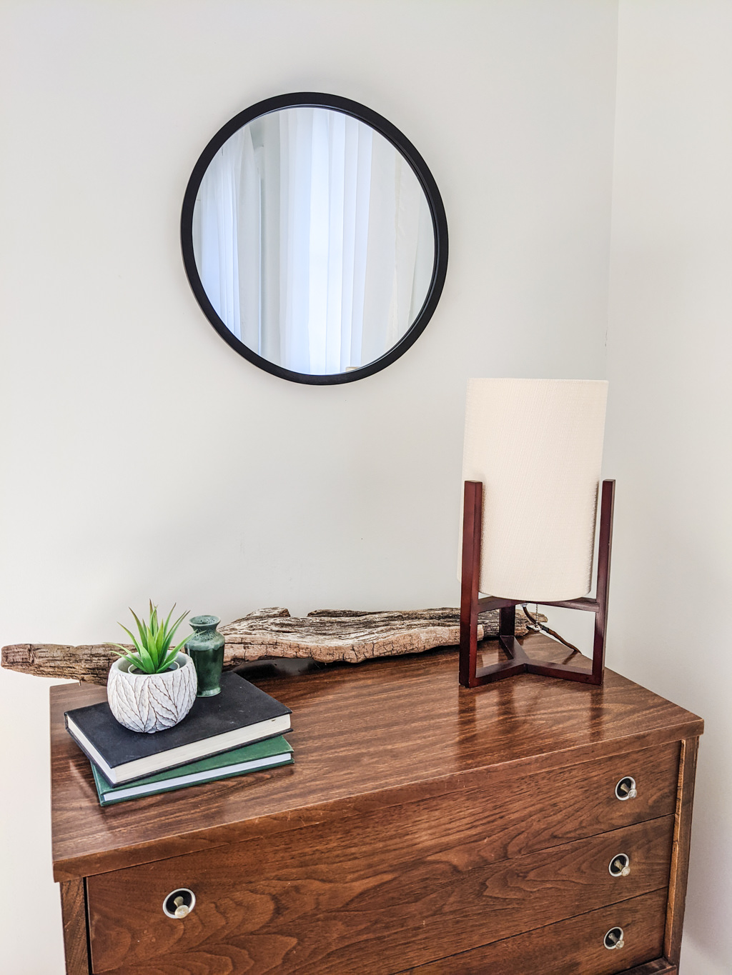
The true width of the table lamp near (x=531, y=514) is 19 centimetres.
In this image, the depth of the table lamp near (x=531, y=514) is roughly 116 centimetres.
The span of the green ceramic vase near (x=206, y=653) along its longest direction is 10 centimetres.
Edge to edge, the mirror glass near (x=312, y=241) spans 42 centimetres.
The distance between the lens and the green hardcover book near (x=198, y=771) is 95 centimetres.
Based on the photo, the length of the black hardcover book near (x=181, y=739) is estimated at 24 centimetres.
